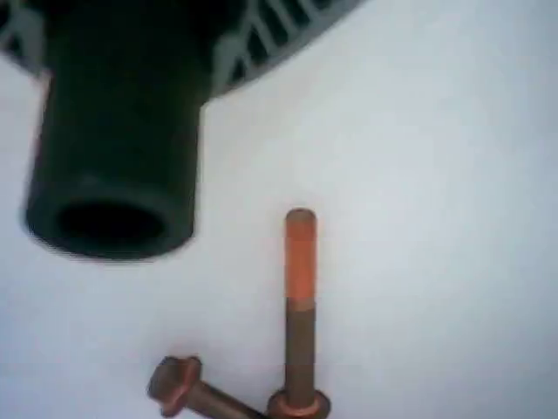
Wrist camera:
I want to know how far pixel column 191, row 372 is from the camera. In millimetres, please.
202mm.
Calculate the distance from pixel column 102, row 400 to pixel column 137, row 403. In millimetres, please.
19mm.
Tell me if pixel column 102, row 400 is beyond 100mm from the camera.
Yep.
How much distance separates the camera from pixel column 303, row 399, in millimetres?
204mm.
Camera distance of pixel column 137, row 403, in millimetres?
211mm.
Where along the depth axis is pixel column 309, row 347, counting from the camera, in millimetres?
204mm.
